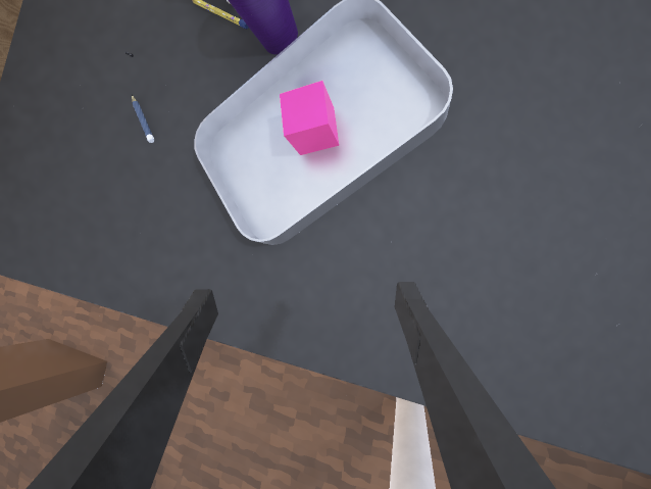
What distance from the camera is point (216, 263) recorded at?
383 mm

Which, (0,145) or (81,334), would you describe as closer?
(0,145)

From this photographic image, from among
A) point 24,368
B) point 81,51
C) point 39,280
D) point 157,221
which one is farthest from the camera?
point 24,368

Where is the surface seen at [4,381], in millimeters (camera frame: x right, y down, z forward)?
(-1205, 514, 1064)

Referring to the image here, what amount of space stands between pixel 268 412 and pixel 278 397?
2.85 inches

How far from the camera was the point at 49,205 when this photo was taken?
0.488 metres

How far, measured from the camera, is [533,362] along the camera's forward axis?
27.4cm

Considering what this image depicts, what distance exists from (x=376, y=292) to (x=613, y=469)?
3.632 feet

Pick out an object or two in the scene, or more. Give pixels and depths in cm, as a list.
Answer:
- tray (368, 115): 34.6 cm
- pen (142, 120): 44.0 cm
- cube (309, 118): 30.9 cm
- pencil (221, 13): 42.3 cm

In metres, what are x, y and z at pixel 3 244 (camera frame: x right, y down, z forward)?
(-0.578, 0.000, 0.509)

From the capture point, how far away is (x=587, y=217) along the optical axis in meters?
0.276

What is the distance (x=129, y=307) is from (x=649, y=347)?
0.599 metres

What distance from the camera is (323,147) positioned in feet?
1.156

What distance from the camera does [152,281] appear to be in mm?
409

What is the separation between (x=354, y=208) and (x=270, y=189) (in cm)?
11.5

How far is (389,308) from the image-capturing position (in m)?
0.316

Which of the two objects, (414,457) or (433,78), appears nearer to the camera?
(433,78)

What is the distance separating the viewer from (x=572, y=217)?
27.9cm
